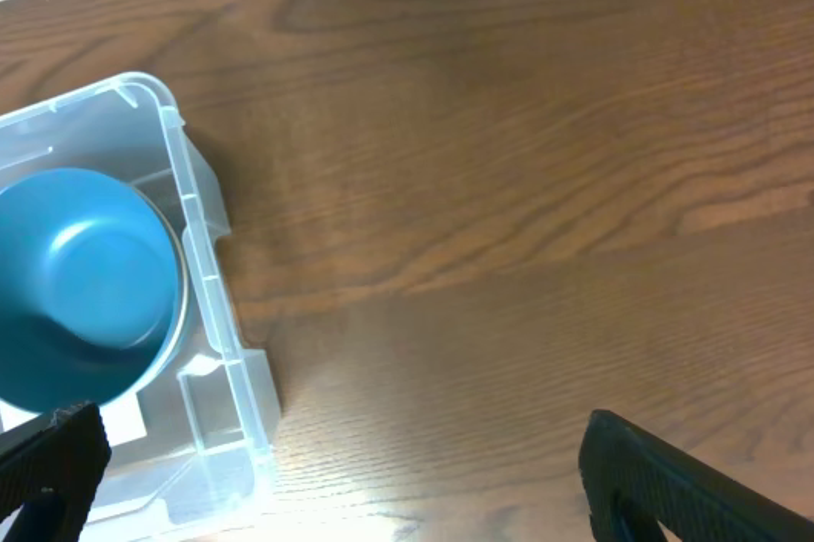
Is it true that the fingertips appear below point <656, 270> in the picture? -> Yes
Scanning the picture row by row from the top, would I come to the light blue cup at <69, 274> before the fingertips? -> Yes
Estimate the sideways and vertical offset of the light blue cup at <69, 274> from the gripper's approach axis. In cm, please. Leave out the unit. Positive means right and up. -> -21.4, -10.0
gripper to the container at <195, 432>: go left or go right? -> left
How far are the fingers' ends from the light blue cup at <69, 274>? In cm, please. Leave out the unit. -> 36.8
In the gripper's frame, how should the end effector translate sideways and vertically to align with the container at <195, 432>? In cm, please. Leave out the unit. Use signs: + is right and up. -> -11.9, -22.8
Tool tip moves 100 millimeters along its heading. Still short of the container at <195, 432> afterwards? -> Yes
